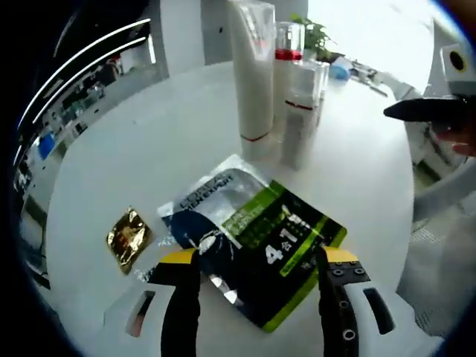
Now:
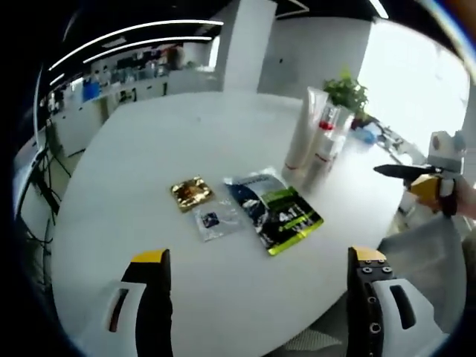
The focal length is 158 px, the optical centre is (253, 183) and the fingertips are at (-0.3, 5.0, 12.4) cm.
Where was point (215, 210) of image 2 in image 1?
[157, 261]
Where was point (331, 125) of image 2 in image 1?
[297, 52]
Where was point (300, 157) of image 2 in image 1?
[261, 116]
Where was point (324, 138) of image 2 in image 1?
[294, 71]
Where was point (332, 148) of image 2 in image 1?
[313, 84]
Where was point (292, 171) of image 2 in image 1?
[257, 143]
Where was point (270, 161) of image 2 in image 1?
[231, 147]
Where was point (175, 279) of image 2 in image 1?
out of view
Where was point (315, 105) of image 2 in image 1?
[258, 26]
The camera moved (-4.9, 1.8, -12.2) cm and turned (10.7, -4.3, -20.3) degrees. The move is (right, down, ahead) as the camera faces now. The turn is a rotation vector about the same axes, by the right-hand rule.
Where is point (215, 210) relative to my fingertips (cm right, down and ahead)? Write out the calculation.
In image 1: (157, 261)
Lens distortion: too large to triangulate
Estimated depth: about 23.6 cm
Right of the camera: about -5.9 cm
Down from the camera: about 4.3 cm
Offset = (right, down, depth) - fingertips = (-5.9, 4.3, 23.6) - (-0.3, 5.0, 12.4) = (-5.6, -0.7, 11.2) cm
Between the fingers? no
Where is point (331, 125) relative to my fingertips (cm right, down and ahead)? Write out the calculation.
In image 1: (297, 52)
Lens distortion: too large to triangulate
Estimated depth: about 26.6 cm
Right of the camera: about 15.1 cm
Down from the camera: about -11.2 cm
Offset = (right, down, depth) - fingertips = (15.1, -11.2, 26.6) - (-0.3, 5.0, 12.4) = (15.4, -16.2, 14.2) cm
Between the fingers? no
